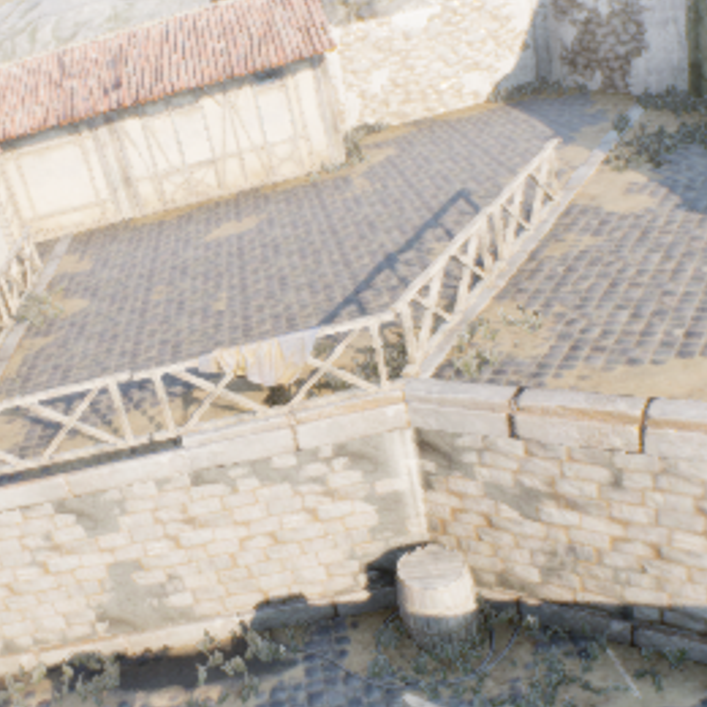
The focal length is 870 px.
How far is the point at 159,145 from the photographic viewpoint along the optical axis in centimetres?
2221

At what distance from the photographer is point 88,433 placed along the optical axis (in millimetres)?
11445

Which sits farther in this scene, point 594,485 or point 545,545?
point 545,545

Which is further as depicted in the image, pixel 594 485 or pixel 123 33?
pixel 123 33

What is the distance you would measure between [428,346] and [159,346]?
4.97m

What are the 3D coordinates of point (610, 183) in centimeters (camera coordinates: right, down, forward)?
(464, -323, 1780)

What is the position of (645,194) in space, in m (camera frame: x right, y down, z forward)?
(4.99, -2.85, 16.90)

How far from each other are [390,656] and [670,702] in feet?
11.0

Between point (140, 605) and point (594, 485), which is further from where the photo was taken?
point (140, 605)

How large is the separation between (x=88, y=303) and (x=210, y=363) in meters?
7.39

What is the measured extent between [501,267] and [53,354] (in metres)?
7.97

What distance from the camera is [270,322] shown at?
586 inches

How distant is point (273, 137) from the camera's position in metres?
22.6

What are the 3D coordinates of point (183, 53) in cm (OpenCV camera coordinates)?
(-452, -782, 2218)

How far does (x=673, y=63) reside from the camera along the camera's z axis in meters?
22.0

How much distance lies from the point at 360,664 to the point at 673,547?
4.23 metres

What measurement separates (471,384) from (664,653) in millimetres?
3980

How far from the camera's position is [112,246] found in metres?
21.0

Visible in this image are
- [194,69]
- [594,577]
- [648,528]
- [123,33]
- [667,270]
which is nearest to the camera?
[648,528]

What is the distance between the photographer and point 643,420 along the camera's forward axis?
10.4 meters

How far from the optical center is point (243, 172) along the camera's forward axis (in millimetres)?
22871

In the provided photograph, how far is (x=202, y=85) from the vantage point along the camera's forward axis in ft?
68.7

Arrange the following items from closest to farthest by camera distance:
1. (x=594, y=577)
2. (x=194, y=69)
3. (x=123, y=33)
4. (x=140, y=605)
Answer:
1. (x=594, y=577)
2. (x=140, y=605)
3. (x=194, y=69)
4. (x=123, y=33)
